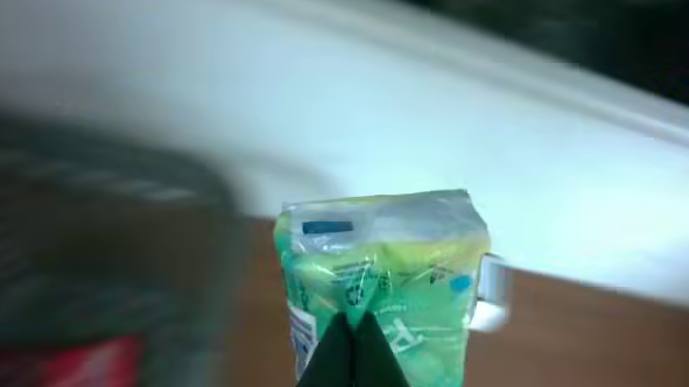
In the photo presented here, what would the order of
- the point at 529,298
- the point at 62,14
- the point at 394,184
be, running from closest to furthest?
the point at 62,14 < the point at 394,184 < the point at 529,298

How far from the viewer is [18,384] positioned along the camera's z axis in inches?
16.36

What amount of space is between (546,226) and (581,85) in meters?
0.273

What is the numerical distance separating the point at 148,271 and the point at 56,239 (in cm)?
11.7

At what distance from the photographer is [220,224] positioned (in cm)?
57.6

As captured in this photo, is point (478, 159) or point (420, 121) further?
point (478, 159)

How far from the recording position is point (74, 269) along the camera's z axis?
0.485 meters

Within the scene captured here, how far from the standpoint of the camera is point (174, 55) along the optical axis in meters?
0.447

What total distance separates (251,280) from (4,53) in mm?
415

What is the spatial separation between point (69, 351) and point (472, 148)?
21.85 inches

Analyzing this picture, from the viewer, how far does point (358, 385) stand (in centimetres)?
6.4

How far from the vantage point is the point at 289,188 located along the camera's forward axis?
0.623 meters

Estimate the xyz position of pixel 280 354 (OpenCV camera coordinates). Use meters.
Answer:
(-0.088, 0.222, 0.519)

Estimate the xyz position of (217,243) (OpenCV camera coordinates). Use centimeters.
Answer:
(-18.6, 7.3, 56.1)

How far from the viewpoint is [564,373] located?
62.7 cm

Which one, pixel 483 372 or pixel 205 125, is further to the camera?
pixel 483 372

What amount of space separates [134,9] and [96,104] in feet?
0.574

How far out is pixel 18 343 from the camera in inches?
17.15

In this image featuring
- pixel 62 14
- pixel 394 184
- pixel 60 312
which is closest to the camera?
pixel 62 14

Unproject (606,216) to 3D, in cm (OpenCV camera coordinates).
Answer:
(41.3, 3.6, 57.7)

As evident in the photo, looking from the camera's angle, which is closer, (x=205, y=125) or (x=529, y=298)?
(x=205, y=125)

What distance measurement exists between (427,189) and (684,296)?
61.9 centimetres

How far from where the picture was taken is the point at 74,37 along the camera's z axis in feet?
1.458
